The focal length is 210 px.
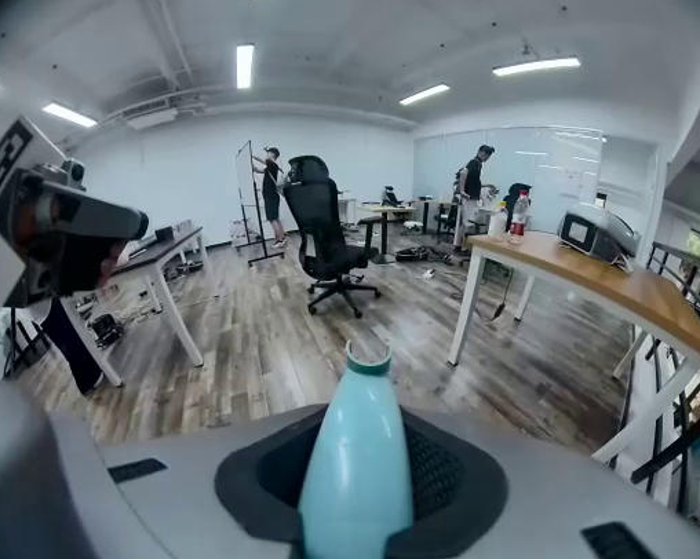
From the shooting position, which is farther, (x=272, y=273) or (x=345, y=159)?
(x=345, y=159)

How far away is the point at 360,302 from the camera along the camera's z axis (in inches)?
74.22

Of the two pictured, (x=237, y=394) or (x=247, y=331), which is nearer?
(x=237, y=394)

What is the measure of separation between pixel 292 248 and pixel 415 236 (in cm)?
255.8

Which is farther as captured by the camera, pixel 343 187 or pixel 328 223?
pixel 343 187

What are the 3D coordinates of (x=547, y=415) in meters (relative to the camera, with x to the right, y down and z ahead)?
(1.034, 0.688, 0.674)

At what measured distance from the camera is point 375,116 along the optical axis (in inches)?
174.37

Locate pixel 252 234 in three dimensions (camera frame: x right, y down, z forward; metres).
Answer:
(-2.116, -1.000, 4.376)

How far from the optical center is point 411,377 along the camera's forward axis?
3.481 feet

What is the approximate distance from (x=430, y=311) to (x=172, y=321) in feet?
6.12

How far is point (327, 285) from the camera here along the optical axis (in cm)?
201.9

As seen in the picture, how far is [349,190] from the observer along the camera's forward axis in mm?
5212

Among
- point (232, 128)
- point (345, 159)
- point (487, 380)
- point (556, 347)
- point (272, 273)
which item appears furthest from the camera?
point (345, 159)

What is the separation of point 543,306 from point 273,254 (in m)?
3.88

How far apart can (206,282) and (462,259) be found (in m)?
3.68

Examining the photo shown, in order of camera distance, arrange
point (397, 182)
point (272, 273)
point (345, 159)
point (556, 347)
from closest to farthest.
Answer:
1. point (556, 347)
2. point (272, 273)
3. point (345, 159)
4. point (397, 182)

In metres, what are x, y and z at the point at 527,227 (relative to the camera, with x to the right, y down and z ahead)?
(3.263, -1.060, 3.112)

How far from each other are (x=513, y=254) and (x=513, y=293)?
168.2 cm

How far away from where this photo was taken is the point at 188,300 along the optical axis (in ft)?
7.00

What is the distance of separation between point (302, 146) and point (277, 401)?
203.75 inches

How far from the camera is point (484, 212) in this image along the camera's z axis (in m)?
2.98

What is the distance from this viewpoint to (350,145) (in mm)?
4838

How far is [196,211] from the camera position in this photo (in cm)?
406.9
